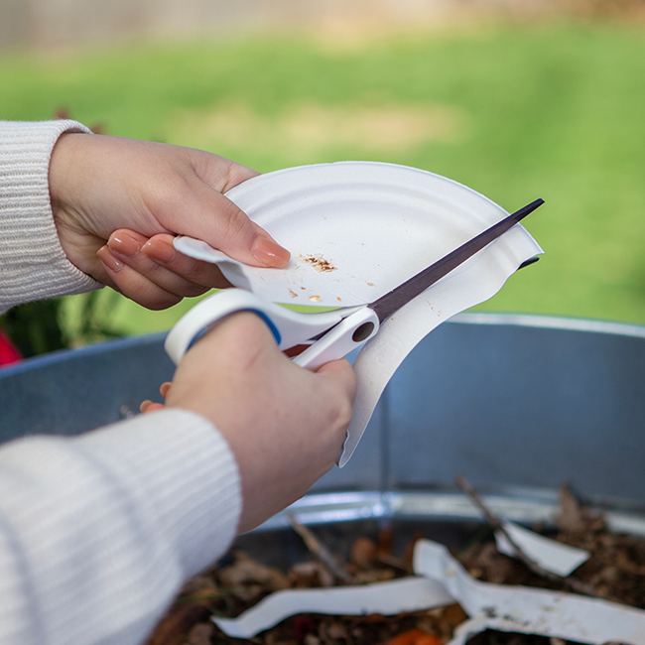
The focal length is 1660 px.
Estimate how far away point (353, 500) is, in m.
1.06
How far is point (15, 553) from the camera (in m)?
0.68
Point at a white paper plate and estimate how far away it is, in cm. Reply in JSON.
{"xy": [371, 251], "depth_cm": 88.2}
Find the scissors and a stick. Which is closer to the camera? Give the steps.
Scissors: pixel (328, 324), depth ≈ 80.5 cm
Stick: pixel (518, 549), depth ≈ 100.5 cm
Comparison: 80.5 < 100.5
Answer: scissors
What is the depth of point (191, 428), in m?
0.72
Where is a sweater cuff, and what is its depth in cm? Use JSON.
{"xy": [177, 480], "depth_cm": 70.7}
